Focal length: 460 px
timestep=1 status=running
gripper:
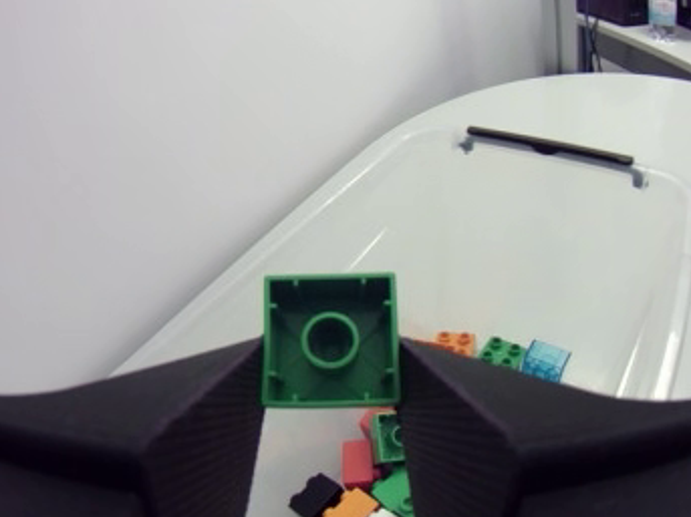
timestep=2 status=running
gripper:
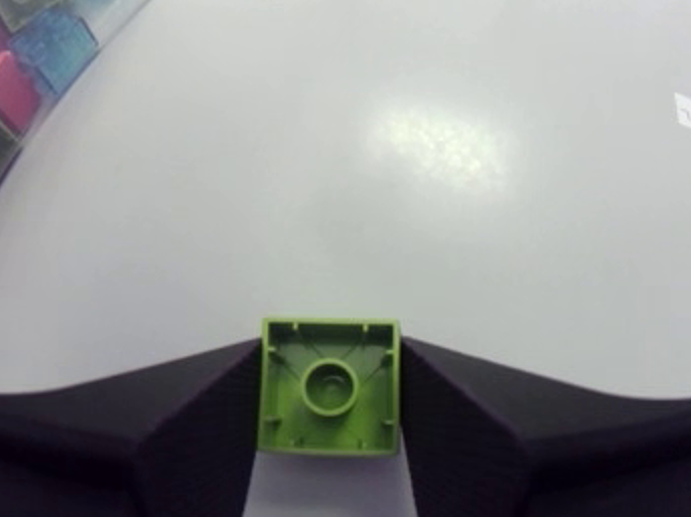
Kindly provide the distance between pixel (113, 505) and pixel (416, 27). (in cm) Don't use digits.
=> eighteen centimetres
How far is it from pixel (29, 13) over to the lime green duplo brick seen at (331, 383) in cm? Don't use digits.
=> sixteen centimetres
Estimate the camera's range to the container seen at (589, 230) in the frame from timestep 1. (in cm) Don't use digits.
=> twenty-four centimetres
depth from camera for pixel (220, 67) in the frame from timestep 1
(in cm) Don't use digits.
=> forty-five centimetres
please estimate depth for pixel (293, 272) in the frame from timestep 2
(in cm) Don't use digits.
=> thirteen centimetres
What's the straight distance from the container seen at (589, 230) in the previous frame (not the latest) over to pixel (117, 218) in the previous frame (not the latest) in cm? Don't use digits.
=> forty centimetres
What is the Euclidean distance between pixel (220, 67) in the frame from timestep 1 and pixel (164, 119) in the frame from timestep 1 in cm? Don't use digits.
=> nine centimetres
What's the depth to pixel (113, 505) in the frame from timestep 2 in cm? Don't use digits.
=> four centimetres
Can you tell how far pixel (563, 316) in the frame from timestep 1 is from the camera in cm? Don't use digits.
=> twenty-nine centimetres
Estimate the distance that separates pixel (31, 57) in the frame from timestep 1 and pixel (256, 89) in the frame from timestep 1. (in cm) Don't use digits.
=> twenty-seven centimetres
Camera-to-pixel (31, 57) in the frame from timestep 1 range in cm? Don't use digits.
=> twenty-nine centimetres
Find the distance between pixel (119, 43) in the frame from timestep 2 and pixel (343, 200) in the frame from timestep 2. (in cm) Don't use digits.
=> thirteen centimetres
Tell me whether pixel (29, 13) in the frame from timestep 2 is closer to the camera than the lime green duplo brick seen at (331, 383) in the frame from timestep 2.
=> no
